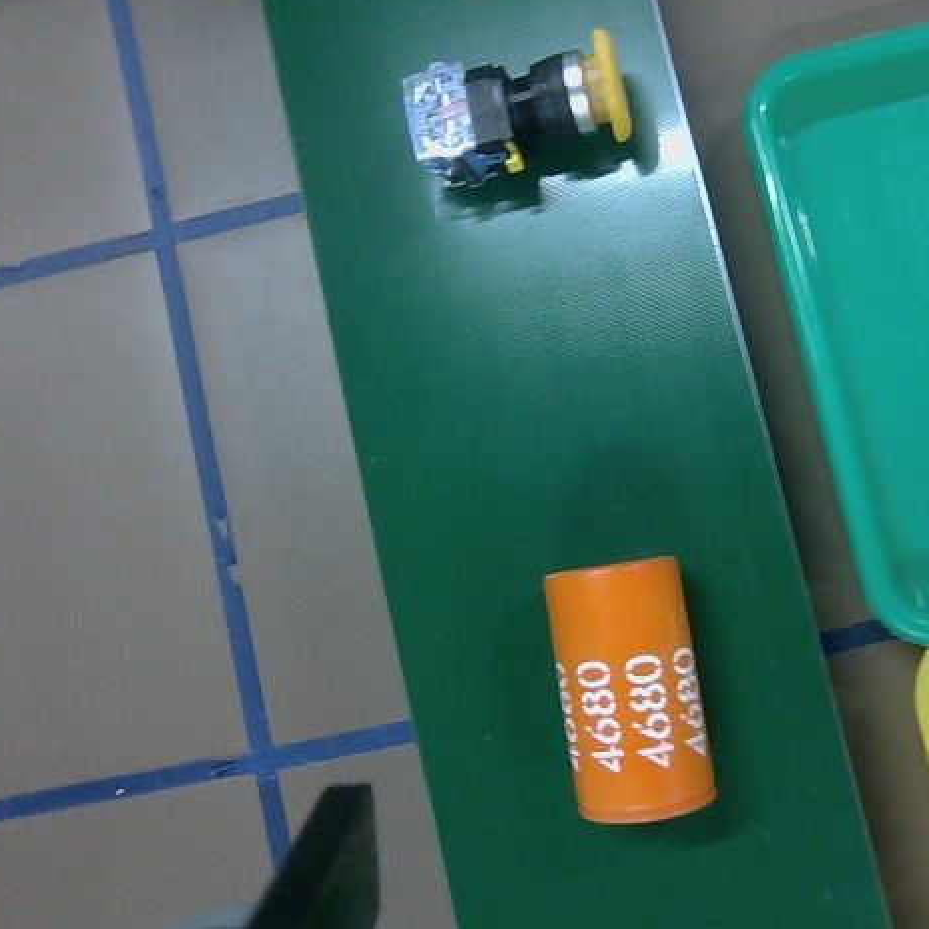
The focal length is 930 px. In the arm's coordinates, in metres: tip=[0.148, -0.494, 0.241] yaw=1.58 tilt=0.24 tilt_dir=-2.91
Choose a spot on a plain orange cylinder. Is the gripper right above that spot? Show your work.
Plain orange cylinder: pixel (620, 622)
Going straight down, the gripper lands at: (646, 701)
Gap right in the picture ≈ -0.007 m
Gap up in the picture ≈ 0.025 m
Picture right, in the arm's axes = (cos(yaw), sin(yaw)) = (cos(1.58), sin(1.58)) = (-0.009, 1.000)
Picture up, in the arm's axes = (-sin(yaw), cos(yaw)) = (-1.000, -0.009)
Move = gap right * picture right + gap up * picture up = -0.007 * (-0.009, 1.000) + 0.025 * (-1.000, -0.009) = (-0.025, -0.007) m
Target = tip + move = (0.148, -0.494) + (-0.025, -0.007) = (0.123, -0.501) m
Distance to move = sqrt((-0.025)^2 + (-0.007)^2) = 0.026 m
Lined up (within 0.02 m)? 0.026 >= 0.02, so no
